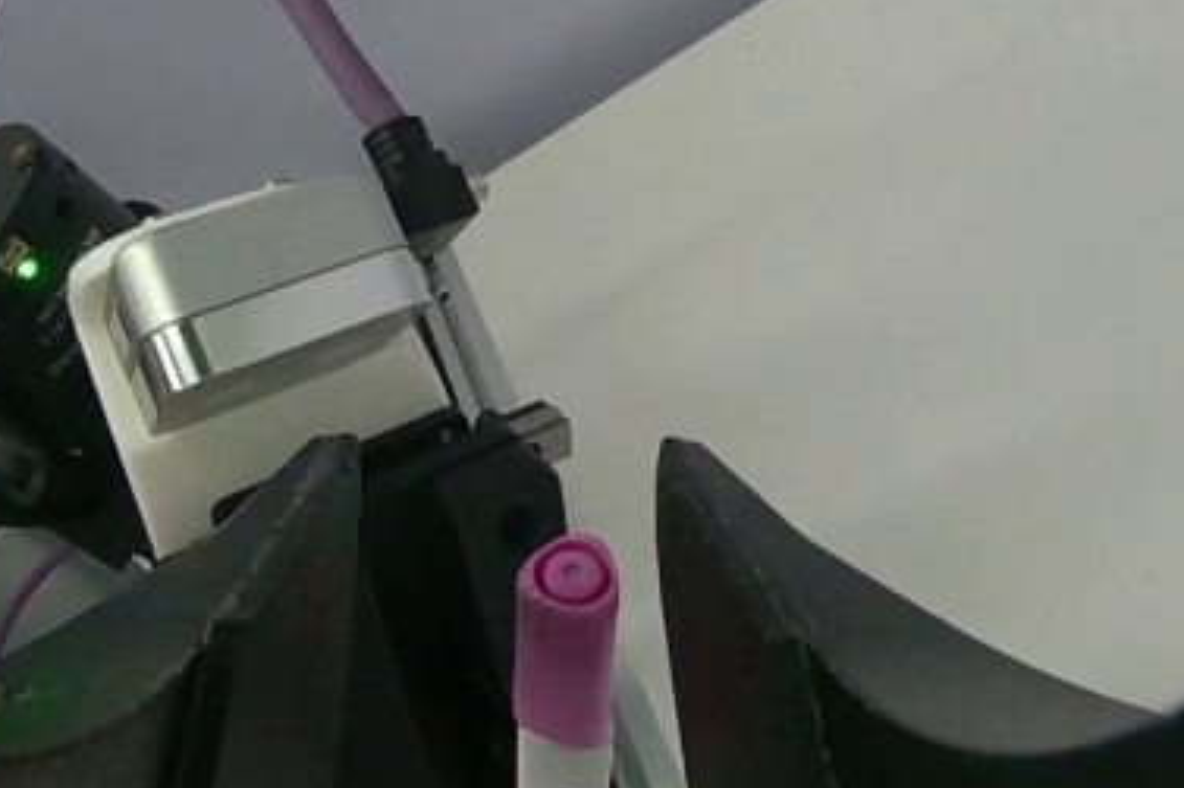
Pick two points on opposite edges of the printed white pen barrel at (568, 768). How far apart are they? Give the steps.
True span ≈ 1.2 cm
Endpoints: (519, 767), (610, 770)
Apparent span = sqrt((610 - 519)^2 + (770 - 767)^2) = 91 px
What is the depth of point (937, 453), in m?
0.516
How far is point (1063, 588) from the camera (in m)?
0.462
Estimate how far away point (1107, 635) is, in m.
0.446
